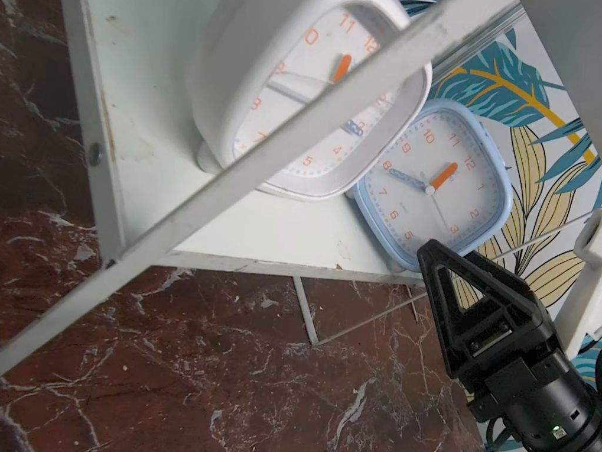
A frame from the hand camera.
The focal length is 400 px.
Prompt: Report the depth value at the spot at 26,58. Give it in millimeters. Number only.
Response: 356

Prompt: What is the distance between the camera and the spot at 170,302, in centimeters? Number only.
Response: 34.0

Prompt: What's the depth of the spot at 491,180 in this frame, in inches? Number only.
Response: 9.3

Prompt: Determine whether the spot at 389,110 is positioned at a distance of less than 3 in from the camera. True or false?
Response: False

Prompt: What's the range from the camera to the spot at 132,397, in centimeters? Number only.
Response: 28.5

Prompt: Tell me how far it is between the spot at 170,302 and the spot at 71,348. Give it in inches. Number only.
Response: 3.0

